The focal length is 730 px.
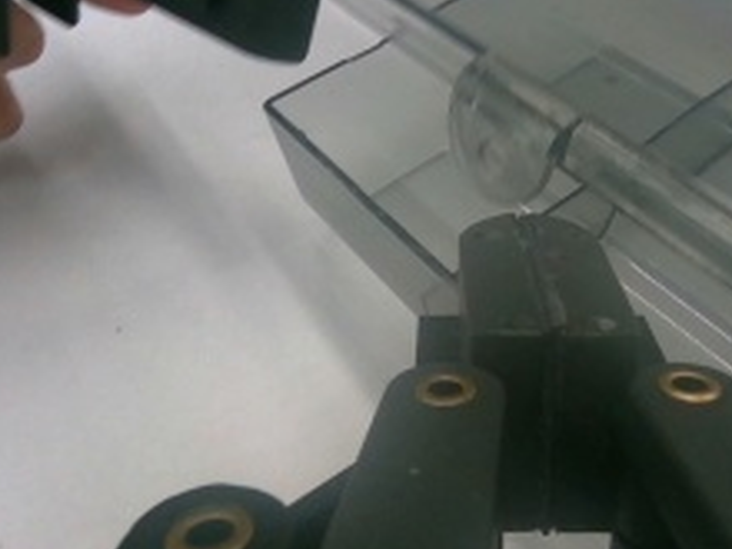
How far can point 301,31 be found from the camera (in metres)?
0.157

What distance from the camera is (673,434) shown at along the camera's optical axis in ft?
0.201

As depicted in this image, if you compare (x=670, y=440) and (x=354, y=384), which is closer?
(x=670, y=440)

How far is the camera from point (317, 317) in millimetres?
192

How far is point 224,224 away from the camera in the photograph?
22.2 cm

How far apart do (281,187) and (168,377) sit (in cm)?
6.9

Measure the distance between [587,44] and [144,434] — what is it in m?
0.174

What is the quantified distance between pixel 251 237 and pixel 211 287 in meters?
0.019

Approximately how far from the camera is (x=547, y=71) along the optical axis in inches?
8.89

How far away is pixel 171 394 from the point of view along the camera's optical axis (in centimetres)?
18.7

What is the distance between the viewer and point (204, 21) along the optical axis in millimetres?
160

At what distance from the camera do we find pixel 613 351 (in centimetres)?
7.5

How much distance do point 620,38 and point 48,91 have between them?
20.8 cm

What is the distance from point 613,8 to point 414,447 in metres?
0.199

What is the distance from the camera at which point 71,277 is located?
22.1 centimetres

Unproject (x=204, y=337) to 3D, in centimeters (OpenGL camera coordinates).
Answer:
(-4.1, -1.7, -19.6)

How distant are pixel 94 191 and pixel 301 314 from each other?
9.3cm

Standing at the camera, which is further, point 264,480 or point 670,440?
point 264,480

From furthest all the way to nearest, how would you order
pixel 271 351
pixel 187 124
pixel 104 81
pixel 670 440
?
pixel 104 81 > pixel 187 124 > pixel 271 351 > pixel 670 440

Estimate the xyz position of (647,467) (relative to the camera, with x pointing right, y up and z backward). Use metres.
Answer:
(0.026, -0.018, -0.064)

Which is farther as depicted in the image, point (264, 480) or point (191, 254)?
point (191, 254)

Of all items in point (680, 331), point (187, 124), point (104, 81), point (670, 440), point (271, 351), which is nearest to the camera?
point (670, 440)

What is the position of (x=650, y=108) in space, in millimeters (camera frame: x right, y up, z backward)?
(87, 51, -212)
